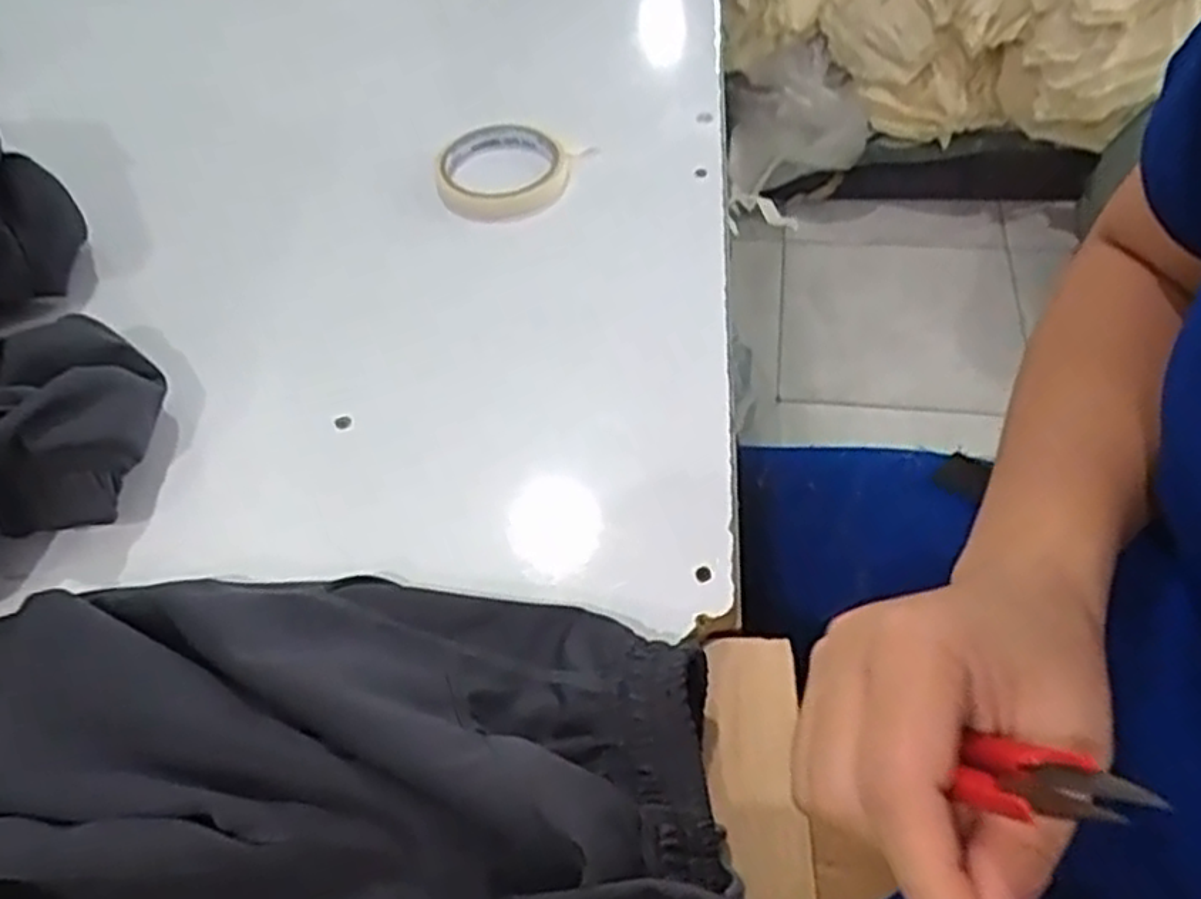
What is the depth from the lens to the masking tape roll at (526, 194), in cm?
64.6
